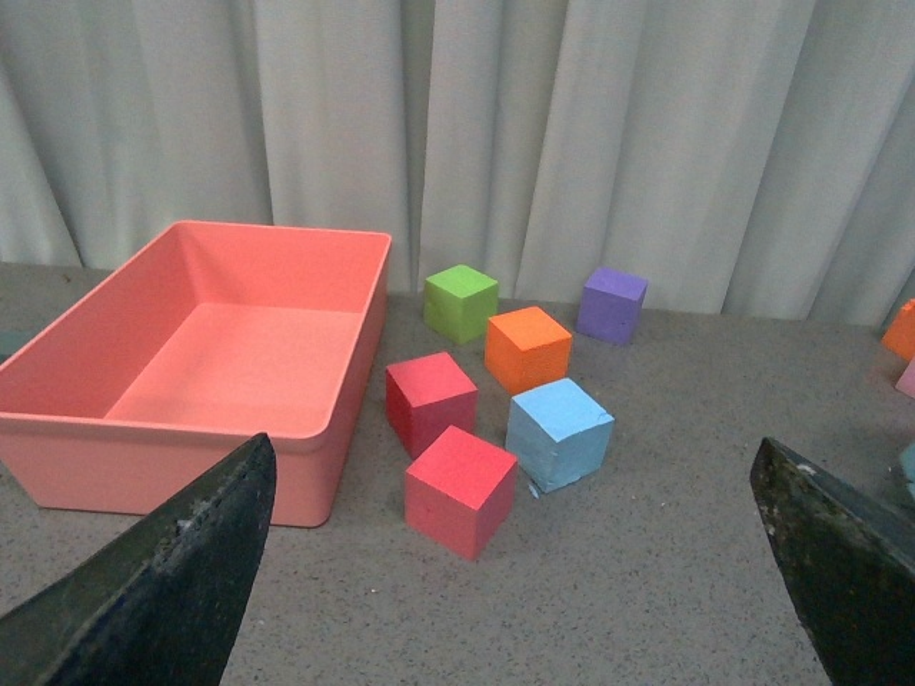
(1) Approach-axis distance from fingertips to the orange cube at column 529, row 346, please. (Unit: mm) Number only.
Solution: 385
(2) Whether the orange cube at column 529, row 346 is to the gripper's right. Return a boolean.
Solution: True
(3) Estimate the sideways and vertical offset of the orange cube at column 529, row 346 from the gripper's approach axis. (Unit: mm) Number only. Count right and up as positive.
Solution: 59, -196
